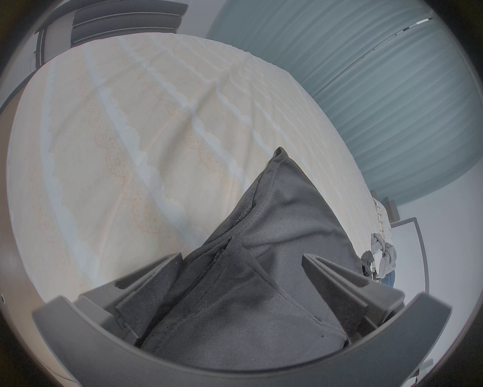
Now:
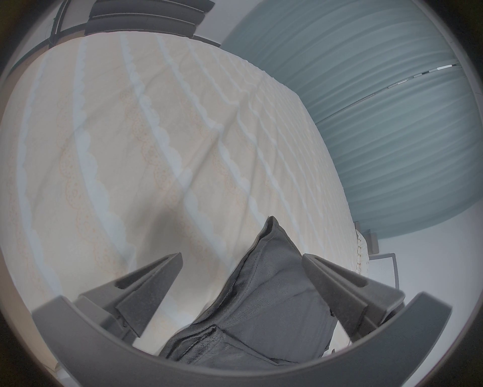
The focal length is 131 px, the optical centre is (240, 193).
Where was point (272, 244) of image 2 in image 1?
[285, 169]
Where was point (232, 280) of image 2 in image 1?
[250, 195]
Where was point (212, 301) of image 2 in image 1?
[230, 215]
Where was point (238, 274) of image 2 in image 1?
[255, 190]
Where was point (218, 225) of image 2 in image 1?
[227, 143]
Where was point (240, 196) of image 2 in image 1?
[245, 127]
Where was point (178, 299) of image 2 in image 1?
[191, 205]
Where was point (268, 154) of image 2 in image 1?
[265, 105]
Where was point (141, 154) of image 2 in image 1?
[156, 94]
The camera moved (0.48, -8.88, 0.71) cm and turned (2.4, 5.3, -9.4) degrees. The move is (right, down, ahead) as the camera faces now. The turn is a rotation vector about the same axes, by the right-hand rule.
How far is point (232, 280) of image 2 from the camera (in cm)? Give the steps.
Same point in image 1: (250, 195)
Lens distortion: too large to triangulate
Estimated depth ≈ 12.9 cm
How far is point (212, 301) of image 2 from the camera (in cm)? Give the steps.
Same point in image 1: (230, 215)
Lens distortion: too large to triangulate
Estimated depth ≈ 10.9 cm
